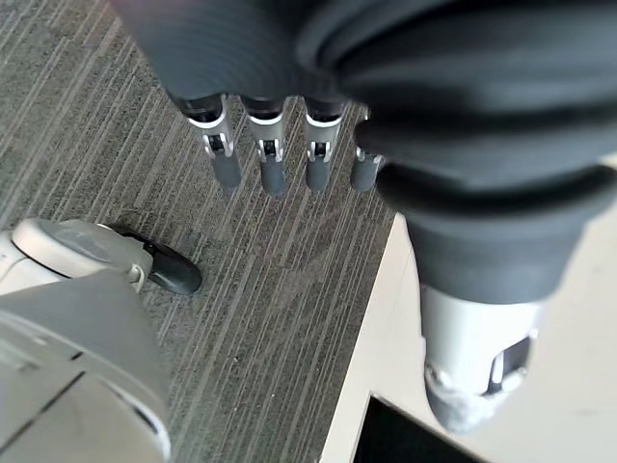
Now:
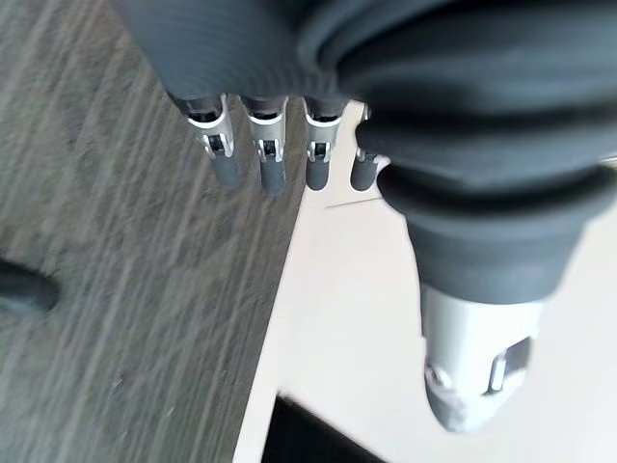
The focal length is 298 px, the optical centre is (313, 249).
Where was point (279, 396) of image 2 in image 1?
[373, 397]
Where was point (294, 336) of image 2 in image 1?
[386, 341]
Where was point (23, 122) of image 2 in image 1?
[189, 146]
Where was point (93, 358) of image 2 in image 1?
[220, 336]
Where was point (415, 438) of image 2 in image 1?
[528, 445]
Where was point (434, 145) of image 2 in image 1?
on the gripper
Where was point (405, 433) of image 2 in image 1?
[515, 440]
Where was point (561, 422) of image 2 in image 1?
out of view
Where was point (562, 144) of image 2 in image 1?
on the gripper
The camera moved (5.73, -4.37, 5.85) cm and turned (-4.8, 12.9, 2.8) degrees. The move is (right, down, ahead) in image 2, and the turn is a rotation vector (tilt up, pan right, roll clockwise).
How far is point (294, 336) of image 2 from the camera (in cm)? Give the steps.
Match in image 1: (386, 341)
Lens distortion: small
Corrected for the turn = (386, 341) rotated by (4.8, -12.9, -2.8) degrees = (320, 310)
Shift in x = 320 - 294 = 26 px
Pixels from centre = 320 - 313 = 7 px
Depth = (focal length * move right - pixels from centre * move ahead) / shift = (298 * 5.73 - 7 * 5.85) / 26 = (1707.54 - 40.95) / 26 = 1666.59 / 26 = 64.1 cm
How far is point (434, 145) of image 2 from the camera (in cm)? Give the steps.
Match in image 1: it moves with the camera, so can't triangulate
Depth ≈ 4.8 cm
